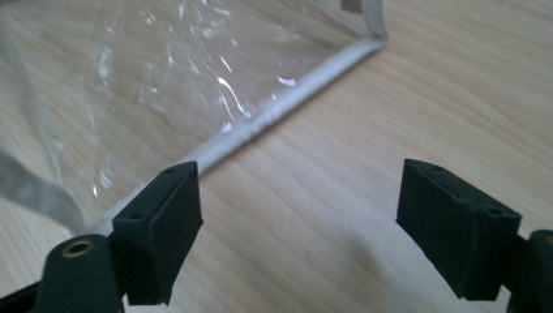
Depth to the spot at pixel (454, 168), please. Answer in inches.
It's about 5.5in away.
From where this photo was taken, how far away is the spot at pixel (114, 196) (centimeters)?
Roughly 14.0cm.
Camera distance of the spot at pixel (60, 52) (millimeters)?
Roughly 194mm.
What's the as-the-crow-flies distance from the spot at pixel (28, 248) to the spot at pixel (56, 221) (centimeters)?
Close to 1.5cm.
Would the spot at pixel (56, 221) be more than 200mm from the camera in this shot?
No.
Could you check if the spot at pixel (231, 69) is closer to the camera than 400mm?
Yes.
